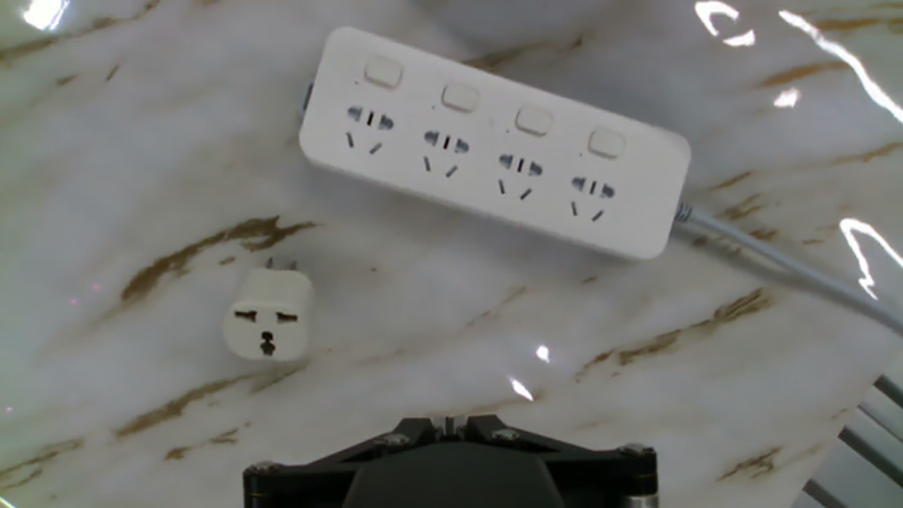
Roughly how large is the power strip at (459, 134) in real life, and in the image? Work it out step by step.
Real span: about 20.7 cm
Opposite edges: (312, 89), (678, 203)
Span in the image = sqrt((678 - 312)^2 + (203 - 89)^2) = 383 px
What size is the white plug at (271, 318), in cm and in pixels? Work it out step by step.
Real span: about 4.9 cm
Opposite edges: (254, 359), (293, 271)
Span in the image = sqrt((293 - 254)^2 + (359 - 271)^2) = 96 px
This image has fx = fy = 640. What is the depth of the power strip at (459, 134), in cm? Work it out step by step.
Depth = focal length * real span / span in the image = 640 * 20.7 / 383 = 34.6 cm
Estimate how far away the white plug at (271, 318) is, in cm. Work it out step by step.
Depth = focal length * real span / span in the image = 640 * 4.9 / 96 = 32.7 cm
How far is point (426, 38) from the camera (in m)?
0.367
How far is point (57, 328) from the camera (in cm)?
34.4
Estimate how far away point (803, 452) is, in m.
0.394
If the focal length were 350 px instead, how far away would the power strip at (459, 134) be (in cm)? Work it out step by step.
Depth = focal length * real span / span in the image = 350 * 20.7 / 383 = 18.9 cm
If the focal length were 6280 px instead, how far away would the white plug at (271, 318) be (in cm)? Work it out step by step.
Depth = focal length * real span / span in the image = 6280 * 4.9 / 96 = 320.5 cm
